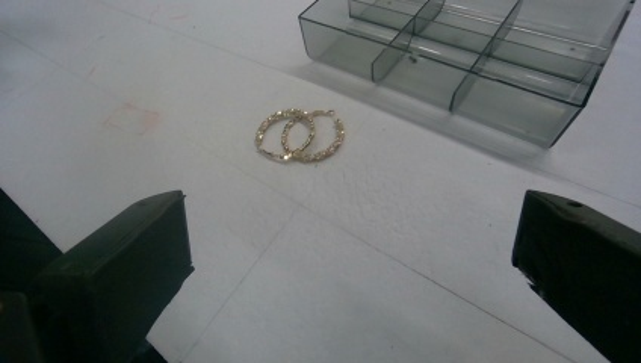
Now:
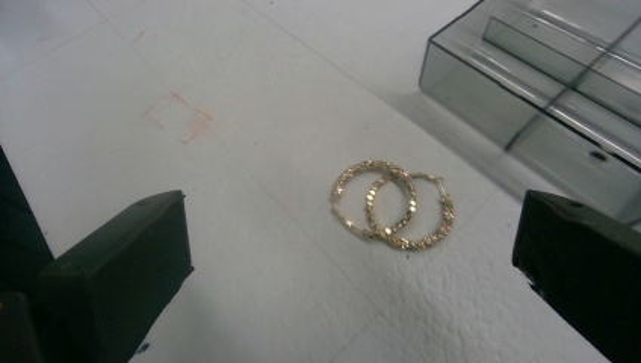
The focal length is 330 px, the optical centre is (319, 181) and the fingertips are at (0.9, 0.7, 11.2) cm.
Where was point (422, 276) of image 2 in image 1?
[328, 175]
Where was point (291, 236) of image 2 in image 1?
[229, 174]
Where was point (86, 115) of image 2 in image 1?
[57, 135]
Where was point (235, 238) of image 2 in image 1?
[188, 186]
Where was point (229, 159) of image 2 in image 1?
[176, 137]
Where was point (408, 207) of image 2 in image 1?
[312, 134]
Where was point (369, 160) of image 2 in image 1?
[279, 111]
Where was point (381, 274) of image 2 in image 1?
[298, 181]
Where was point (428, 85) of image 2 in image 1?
[317, 54]
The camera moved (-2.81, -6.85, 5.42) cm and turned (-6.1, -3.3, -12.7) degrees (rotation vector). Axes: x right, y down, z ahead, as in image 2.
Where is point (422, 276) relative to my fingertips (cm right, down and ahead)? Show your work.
Match in image 1: (328, 175)
Lens distortion: small
Corrected for the turn = (328, 175) rotated by (6.1, 3.3, 12.7) degrees = (352, 144)
Parallax in y = 144 - 276 = -132 px
Pixels from centre = 144 - 181 = -37 px
Depth = (focal length * move down - pixels from centre * move ahead) / parallax = (330 * (-6.85) - (-37) * 5.42) / (-132) = (-2260.5 - (-200.54)) / (-132) = -2059.96 / (-132) = 15.6 cm
Right of the camera = (x - centre x) * depth / focal length = (422 - 319) * 15.6 / 330 = 4.9 cm
Down from the camera = (y - centre y) * depth / focal length = (276 - 181) * 15.6 / 330 = 4.5 cm
Offset = (right, down, depth) - fingertips = (4.9, 4.5, 15.6) - (0.9, 0.7, 11.2) = (4.0, 3.8, 4.4) cm
Would the fingertips close on that exact spot? no
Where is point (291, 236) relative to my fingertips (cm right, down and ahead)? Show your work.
Match in image 1: (229, 174)
Lens distortion: small
Corrected for the turn = (229, 174) rotated by (6.1, 3.3, 12.7) degrees = (256, 122)
Parallax in y = 122 - 236 = -114 px
Pixels from centre = 122 - 181 = -59 px
Depth = (focal length * move down - pixels from centre * move ahead) / parallax = (330 * (-6.85) - (-59) * 5.42) / (-114) = (-2260.5 - (-319.78)) / (-114) = -1940.72 / (-114) = 17.0 cm
Right of the camera = (x - centre x) * depth / focal length = (291 - 319) * 17.0 / 330 = -1.4 cm
Down from the camera = (y - centre y) * depth / focal length = (236 - 181) * 17.0 / 330 = 2.8 cm
Offset = (right, down, depth) - fingertips = (-1.4, 2.8, 17.0) - (0.9, 0.7, 11.2) = (-2.3, 2.1, 5.8) cm
Would the fingertips close on that exact spot? no
